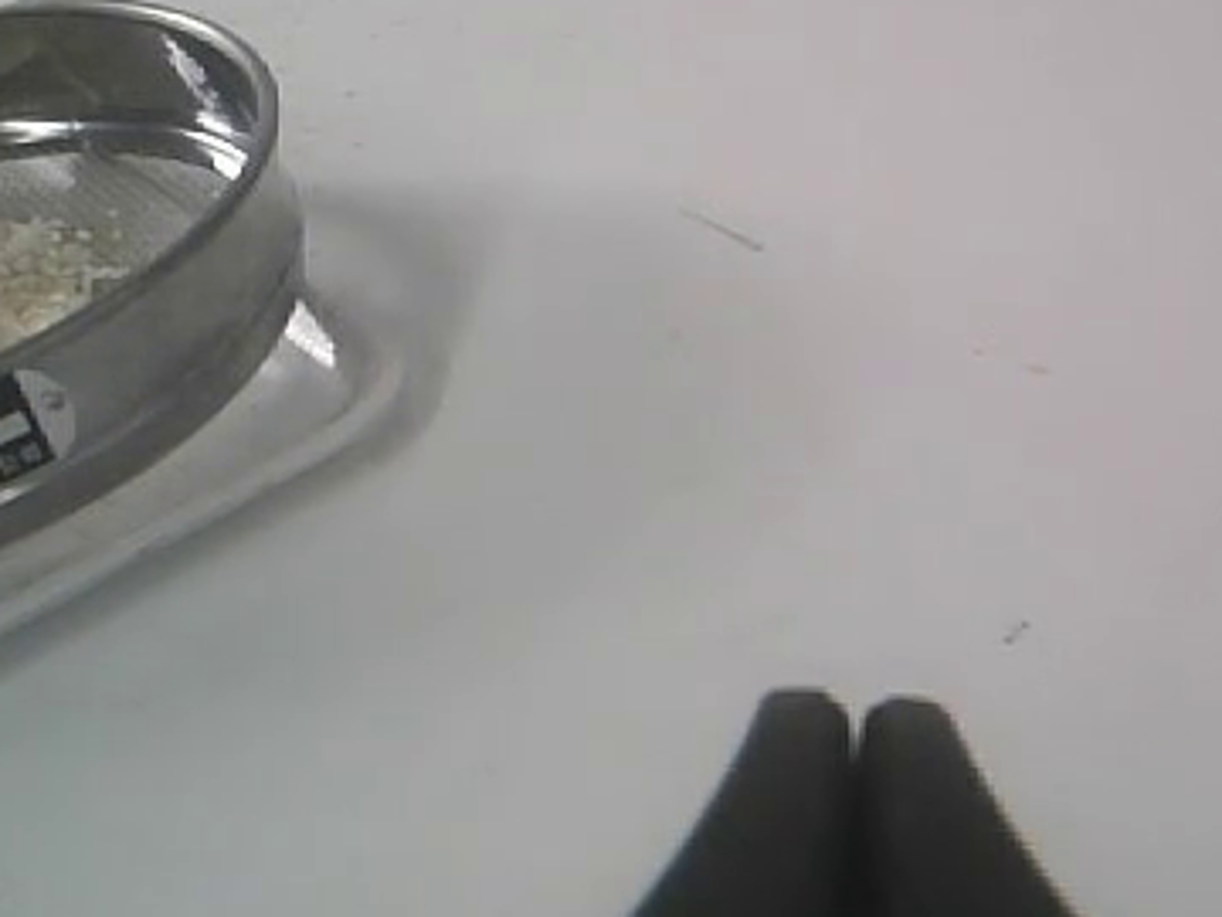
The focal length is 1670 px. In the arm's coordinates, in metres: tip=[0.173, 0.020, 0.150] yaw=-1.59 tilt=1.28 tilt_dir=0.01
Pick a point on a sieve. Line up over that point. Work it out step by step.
Sieve: at (8, 303)
Spot straight below the gripper: below the image
Gap right in the image ≈ -0.244 m
Gap up in the image ≈ 0.304 m
Image right, in the arm's axes = (cos(yaw), sin(yaw)) = (cos(-1.59), sin(-1.59)) = (-0.019, -1.000)
Image up, in the arm's axes = (-sin(yaw), cos(yaw)) = (1.000, -0.019)
Move = gap right * image right + gap up * image up = -0.244 * (-0.019, -1.000) + 0.304 * (1.000, -0.019) = (0.309, 0.238) m
Goal = tip + move = (0.173, 0.020) + (0.309, 0.238) = (0.482, 0.258) m
Distance to move = sqrt(0.309^2 + 0.238^2) = 0.390 m
Already lined up (within 0.02 m)? 0.390 >= 0.02, so no
